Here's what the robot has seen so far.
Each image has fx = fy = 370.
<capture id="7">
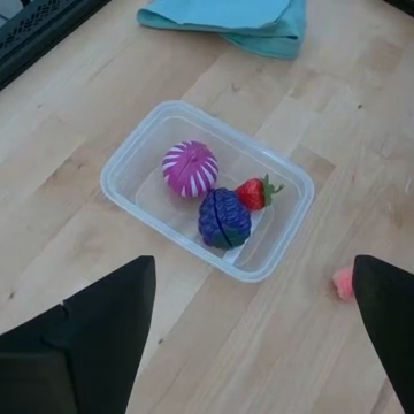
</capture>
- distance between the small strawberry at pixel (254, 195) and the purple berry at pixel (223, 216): 4.5 cm
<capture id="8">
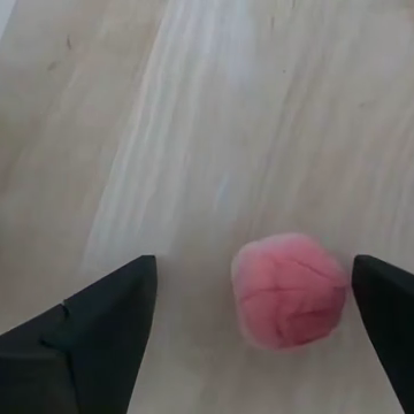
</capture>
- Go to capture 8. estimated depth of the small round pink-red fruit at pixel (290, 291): 9.9 cm
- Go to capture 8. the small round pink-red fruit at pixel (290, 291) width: 3.2 cm
